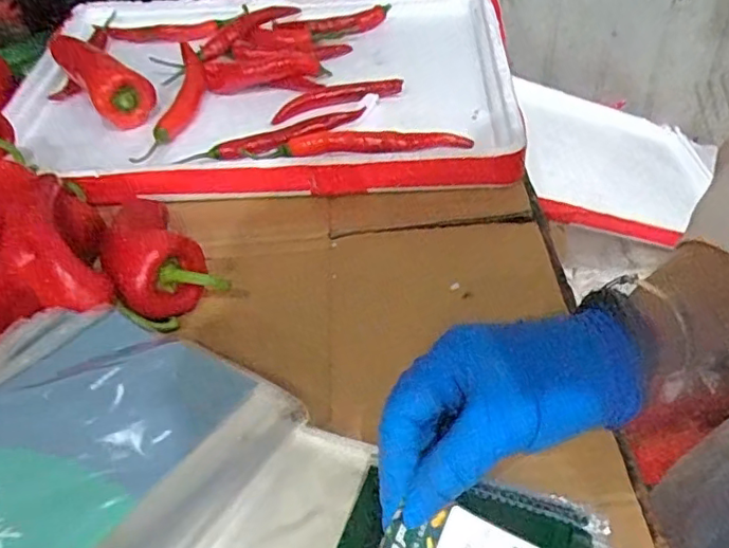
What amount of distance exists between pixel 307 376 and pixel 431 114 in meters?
0.252

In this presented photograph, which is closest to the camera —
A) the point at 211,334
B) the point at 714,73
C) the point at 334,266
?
the point at 211,334

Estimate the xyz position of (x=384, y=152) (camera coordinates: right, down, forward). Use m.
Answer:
(0.015, -0.090, 0.463)

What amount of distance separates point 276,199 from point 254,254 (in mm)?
55

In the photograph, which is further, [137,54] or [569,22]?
[569,22]

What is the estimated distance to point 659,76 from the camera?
102.2cm

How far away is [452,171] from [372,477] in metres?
0.239

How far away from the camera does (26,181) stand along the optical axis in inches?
16.18

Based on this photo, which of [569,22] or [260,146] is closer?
[260,146]

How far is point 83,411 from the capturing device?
0.298 metres

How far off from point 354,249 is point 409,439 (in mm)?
196

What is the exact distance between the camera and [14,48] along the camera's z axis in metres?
0.742

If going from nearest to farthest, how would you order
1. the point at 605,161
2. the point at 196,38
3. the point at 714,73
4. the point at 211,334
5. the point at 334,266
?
1. the point at 211,334
2. the point at 334,266
3. the point at 196,38
4. the point at 605,161
5. the point at 714,73

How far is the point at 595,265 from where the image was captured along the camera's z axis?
955 millimetres

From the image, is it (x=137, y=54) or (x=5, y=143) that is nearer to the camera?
(x=5, y=143)

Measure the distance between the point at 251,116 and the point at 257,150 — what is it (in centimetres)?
6.2

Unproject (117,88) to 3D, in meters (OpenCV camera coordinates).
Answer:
(-0.199, -0.150, 0.510)

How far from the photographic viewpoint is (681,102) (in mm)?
1049

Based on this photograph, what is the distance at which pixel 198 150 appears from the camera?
49.3 centimetres

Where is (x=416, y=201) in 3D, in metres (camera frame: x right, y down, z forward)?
(0.039, -0.055, 0.469)

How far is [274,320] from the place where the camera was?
0.406 meters

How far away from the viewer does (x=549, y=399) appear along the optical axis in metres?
0.276

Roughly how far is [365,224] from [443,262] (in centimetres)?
6.8
